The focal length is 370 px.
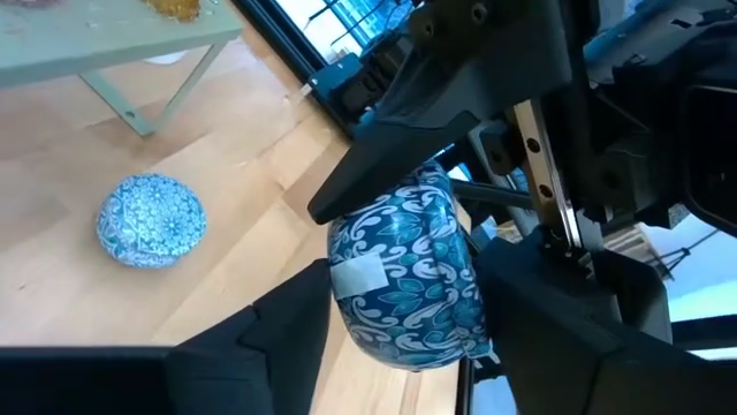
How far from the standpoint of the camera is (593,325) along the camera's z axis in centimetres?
6.7

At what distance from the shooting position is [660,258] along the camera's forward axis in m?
2.748

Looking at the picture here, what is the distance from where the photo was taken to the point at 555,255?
163 millimetres

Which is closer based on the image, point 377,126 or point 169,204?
point 377,126

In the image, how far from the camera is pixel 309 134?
1.612ft

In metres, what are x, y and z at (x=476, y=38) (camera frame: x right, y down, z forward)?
(0.032, -0.052, 0.113)

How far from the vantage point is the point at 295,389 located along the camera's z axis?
0.073 metres

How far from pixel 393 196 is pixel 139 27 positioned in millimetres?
167

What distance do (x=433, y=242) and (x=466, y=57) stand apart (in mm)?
58

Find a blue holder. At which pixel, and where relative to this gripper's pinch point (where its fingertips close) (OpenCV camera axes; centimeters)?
[402, 283], offset (-0.2, -0.1, -1.4)

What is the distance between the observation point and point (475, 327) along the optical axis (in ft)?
0.318

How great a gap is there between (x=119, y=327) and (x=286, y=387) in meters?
0.224

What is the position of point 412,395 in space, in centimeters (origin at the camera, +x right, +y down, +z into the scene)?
(4.5, 20.2, 40.5)

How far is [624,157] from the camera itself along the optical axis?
0.390 feet

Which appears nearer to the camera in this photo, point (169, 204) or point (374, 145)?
point (374, 145)

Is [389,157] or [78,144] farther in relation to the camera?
[78,144]

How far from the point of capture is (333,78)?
0.559 meters

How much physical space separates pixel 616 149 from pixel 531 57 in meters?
0.048
